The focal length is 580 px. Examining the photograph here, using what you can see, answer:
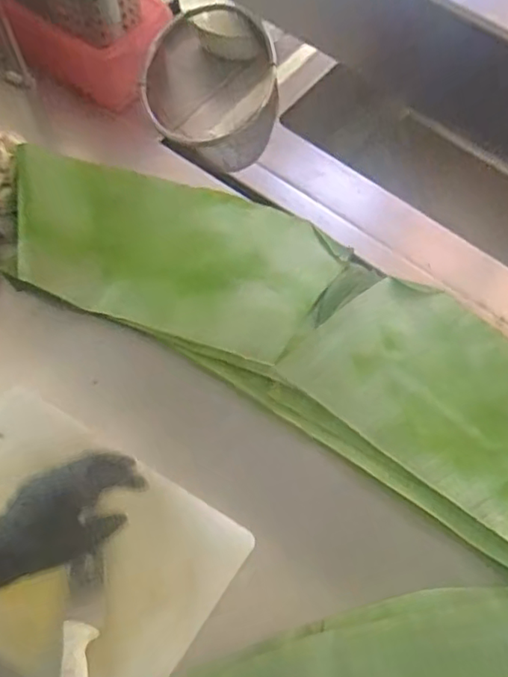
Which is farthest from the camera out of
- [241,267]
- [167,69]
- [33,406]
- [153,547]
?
[167,69]

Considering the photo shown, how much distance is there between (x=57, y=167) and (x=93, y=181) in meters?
0.045

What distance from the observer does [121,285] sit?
75.7 cm

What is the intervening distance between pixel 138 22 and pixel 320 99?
29.1 cm

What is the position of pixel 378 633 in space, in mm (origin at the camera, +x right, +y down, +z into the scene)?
(130, 305, 555)

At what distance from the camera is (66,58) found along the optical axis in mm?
922

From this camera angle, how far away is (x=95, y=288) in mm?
756

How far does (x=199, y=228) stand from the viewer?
78.8 cm

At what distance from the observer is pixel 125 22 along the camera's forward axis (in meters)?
0.861

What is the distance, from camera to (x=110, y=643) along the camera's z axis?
1.799 ft

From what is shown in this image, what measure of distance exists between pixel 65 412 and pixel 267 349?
0.812 feet

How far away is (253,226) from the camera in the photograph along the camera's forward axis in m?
0.808

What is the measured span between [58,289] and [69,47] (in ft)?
1.206

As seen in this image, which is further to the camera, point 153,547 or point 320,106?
point 320,106

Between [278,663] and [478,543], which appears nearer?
[278,663]

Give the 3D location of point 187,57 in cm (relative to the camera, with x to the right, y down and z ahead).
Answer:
(-9.6, -40.3, 98.1)

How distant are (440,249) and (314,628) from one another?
0.527 m

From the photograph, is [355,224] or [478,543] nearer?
[478,543]

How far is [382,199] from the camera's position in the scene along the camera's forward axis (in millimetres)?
858

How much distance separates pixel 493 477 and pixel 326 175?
483 millimetres

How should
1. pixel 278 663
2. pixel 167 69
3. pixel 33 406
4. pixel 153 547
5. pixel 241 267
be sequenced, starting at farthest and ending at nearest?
pixel 167 69 > pixel 241 267 > pixel 33 406 > pixel 153 547 > pixel 278 663

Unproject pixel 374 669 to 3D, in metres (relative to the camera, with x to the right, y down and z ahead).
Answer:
(0.123, 0.335, 0.534)

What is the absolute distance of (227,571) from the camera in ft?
1.913
